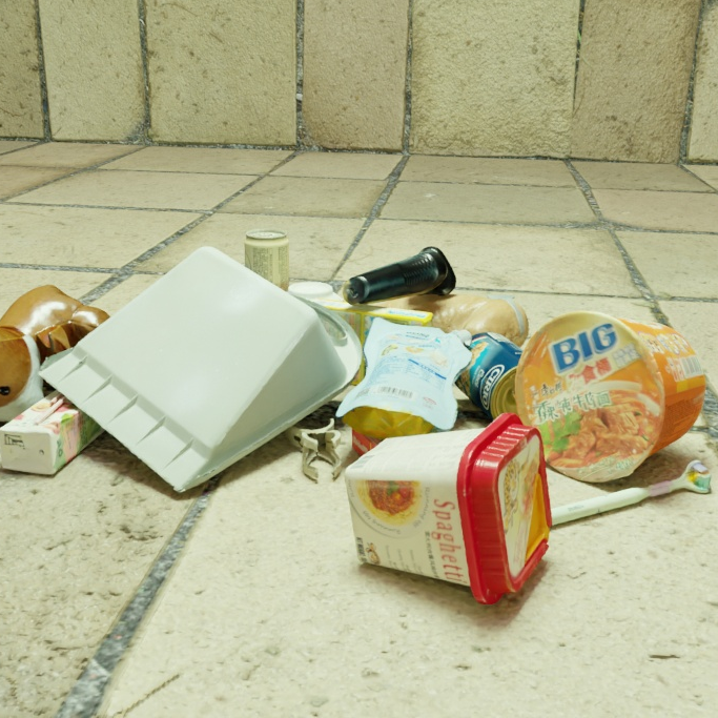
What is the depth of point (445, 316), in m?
1.12
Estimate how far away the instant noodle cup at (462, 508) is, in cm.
70.5
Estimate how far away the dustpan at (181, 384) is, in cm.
94.9
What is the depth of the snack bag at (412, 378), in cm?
92.9
